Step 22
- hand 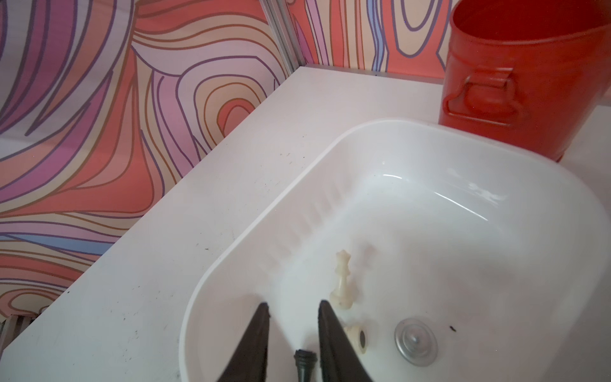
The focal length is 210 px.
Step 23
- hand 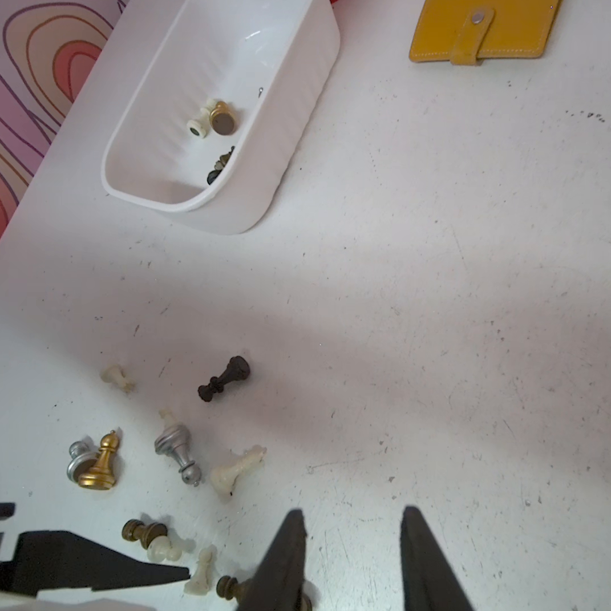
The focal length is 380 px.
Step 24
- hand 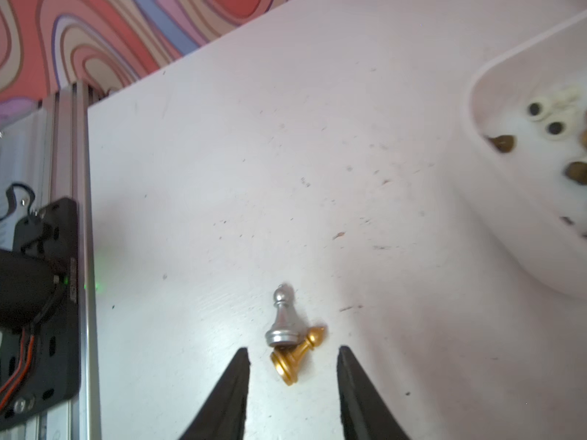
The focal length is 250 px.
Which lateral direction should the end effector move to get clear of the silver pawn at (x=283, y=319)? Right.
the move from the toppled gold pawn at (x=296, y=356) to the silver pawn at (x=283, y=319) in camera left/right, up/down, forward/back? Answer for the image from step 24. 1.0 cm to the left, 1.9 cm up and 1.5 cm forward.
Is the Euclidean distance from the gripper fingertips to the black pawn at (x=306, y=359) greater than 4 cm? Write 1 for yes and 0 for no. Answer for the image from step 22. 1
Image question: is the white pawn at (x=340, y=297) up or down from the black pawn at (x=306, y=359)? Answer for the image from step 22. Up.
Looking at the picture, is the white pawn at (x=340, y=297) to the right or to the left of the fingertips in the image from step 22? Right.
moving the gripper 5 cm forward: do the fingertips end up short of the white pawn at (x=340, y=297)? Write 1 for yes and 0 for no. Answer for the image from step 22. 1
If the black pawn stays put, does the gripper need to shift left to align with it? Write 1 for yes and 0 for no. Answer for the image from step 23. 1
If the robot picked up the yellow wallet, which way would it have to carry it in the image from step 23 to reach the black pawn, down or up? Down.
